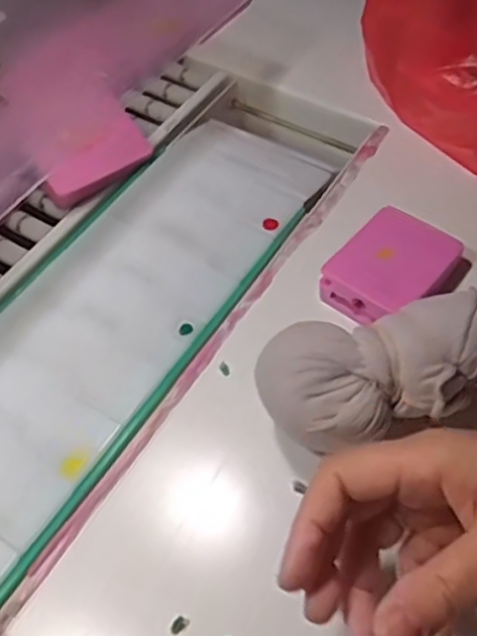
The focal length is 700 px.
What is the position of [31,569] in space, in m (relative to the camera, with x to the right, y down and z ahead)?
(-0.099, 0.120, 0.363)

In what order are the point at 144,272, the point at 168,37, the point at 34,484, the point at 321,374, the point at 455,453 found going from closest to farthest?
the point at 455,453 < the point at 321,374 < the point at 34,484 < the point at 144,272 < the point at 168,37

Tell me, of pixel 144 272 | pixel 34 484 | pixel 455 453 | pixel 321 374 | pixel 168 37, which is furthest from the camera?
pixel 168 37

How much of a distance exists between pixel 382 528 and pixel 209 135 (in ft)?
1.07

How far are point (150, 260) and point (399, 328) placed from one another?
175 millimetres

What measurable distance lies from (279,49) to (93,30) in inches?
6.28

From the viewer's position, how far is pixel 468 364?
0.35 metres

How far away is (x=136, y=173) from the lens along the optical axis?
0.50 metres

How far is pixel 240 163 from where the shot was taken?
498 mm

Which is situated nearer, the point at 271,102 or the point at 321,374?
the point at 321,374

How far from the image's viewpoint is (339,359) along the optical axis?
341 millimetres

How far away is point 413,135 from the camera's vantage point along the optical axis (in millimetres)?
513

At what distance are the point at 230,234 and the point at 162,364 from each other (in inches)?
4.03

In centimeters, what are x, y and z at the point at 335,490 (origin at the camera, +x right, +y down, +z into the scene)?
(3.8, 6.6, 27.6)

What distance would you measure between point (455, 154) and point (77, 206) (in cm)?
27.3

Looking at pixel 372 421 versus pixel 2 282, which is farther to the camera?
pixel 2 282

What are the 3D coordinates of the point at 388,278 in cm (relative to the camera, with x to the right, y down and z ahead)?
(8.9, -2.4, 40.7)

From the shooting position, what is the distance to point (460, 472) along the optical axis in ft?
0.86

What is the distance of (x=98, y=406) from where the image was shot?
399 millimetres

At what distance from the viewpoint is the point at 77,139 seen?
49.0 centimetres

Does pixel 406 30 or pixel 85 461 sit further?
pixel 406 30

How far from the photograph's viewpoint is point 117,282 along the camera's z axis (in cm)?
44.3

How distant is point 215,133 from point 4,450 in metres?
0.27
